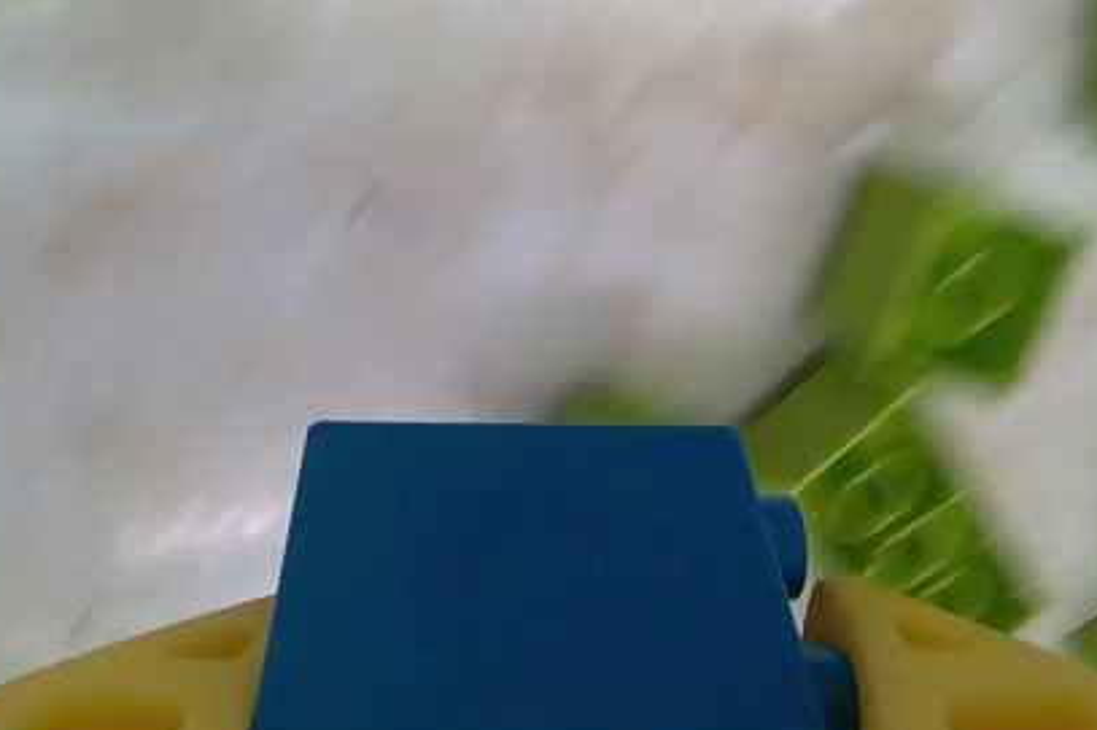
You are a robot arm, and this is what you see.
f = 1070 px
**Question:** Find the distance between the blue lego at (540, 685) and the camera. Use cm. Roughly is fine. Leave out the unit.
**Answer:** 7

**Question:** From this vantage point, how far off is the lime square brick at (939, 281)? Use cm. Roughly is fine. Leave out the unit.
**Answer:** 17

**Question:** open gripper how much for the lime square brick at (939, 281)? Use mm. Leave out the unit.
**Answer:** 36

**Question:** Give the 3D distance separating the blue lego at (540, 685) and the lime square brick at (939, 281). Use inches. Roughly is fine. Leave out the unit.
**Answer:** 5

